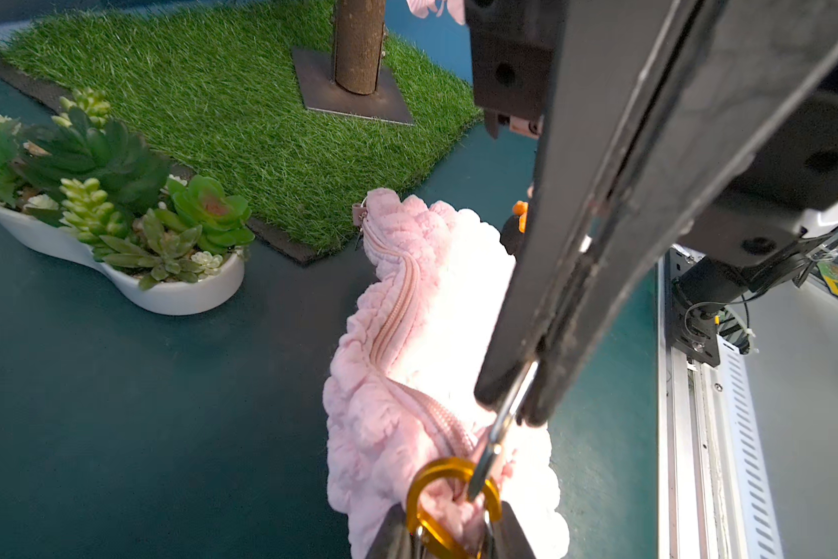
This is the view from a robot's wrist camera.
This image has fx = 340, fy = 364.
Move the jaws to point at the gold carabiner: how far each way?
right by 0.0 inches; up by 0.4 inches
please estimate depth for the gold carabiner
about 3.6 inches
